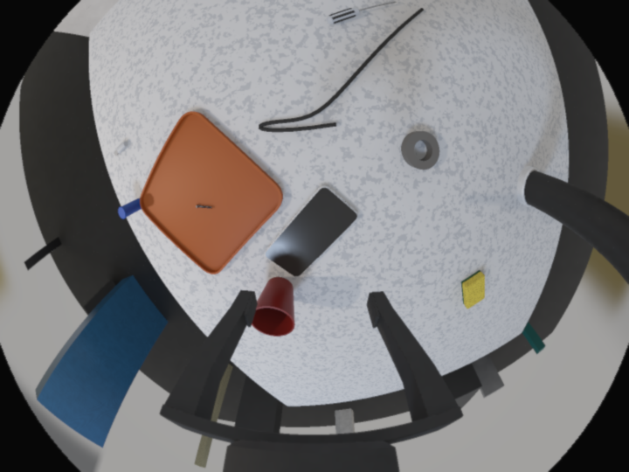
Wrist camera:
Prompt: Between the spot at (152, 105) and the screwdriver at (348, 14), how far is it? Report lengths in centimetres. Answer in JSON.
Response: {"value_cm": 35.3}

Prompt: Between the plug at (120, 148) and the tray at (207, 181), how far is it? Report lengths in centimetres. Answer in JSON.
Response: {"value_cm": 22.5}

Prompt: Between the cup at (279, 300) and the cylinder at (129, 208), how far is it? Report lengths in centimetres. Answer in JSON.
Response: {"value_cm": 33.5}

